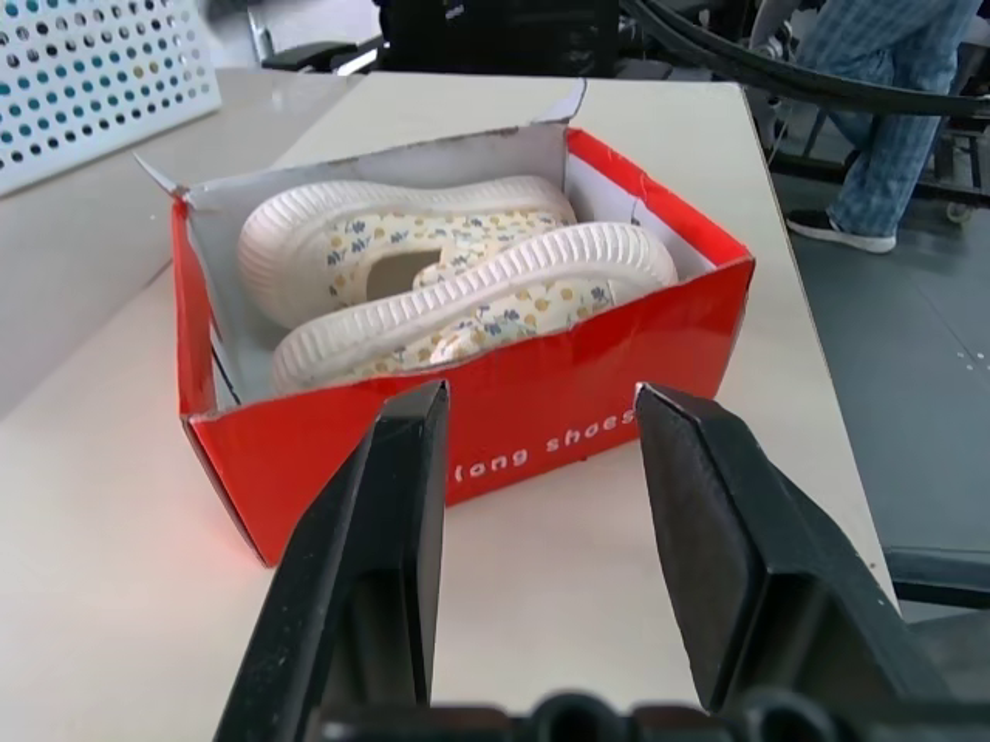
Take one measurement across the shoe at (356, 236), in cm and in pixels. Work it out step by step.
True size ≈ 13.5 cm
Opposite edges: (241, 275), (534, 177)
Size in pixels = √((534 - 241)² + (275 - 177)²) = 309 px
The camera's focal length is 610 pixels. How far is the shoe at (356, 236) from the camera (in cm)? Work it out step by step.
Depth = focal length × true size / size in pixels = 610 × 13.5 / 309 = 26.7 cm
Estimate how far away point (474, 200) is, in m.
0.265
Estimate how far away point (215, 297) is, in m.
0.266
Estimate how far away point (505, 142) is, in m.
0.286
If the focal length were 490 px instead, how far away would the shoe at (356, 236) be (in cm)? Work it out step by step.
Depth = focal length × true size / size in pixels = 490 × 13.5 / 309 = 21.4 cm
